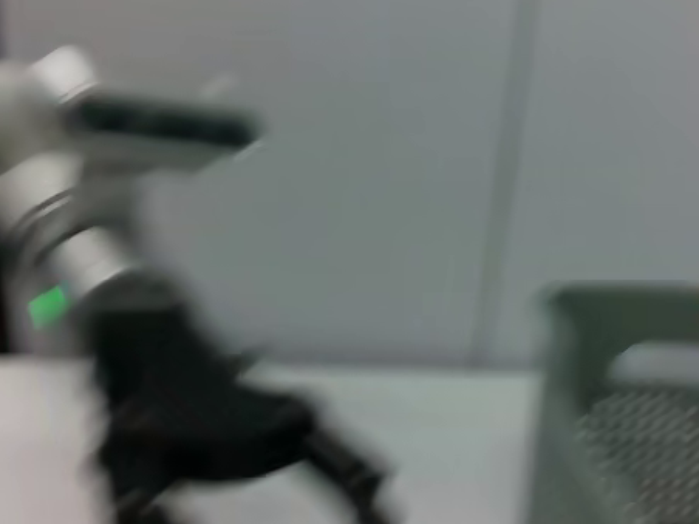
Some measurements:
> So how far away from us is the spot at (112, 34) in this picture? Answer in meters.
0.700 m.
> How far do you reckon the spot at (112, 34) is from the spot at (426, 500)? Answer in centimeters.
40.5 cm.
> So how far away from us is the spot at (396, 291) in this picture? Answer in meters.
0.798 m.
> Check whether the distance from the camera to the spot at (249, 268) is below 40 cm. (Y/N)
N.
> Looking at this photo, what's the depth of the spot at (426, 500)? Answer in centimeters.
64.9 cm.
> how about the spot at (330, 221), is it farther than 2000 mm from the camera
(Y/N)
N.
